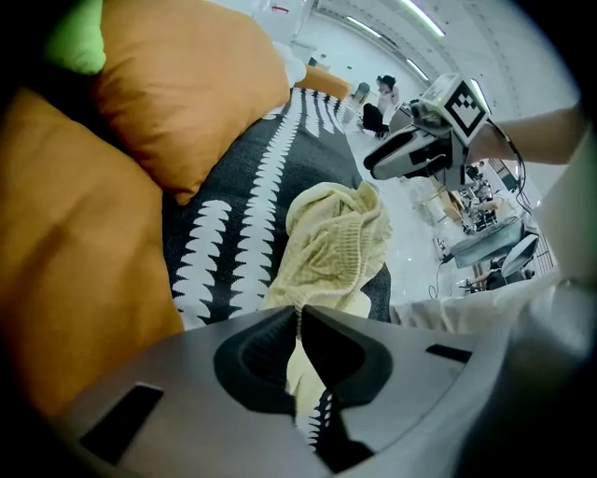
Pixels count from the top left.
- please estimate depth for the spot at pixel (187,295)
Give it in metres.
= 0.136
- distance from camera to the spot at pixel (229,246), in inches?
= 6.9
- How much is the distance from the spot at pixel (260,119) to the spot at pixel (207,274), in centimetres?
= 38.4
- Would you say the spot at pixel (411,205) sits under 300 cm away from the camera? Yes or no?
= yes
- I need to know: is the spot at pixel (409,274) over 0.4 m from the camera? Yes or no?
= yes
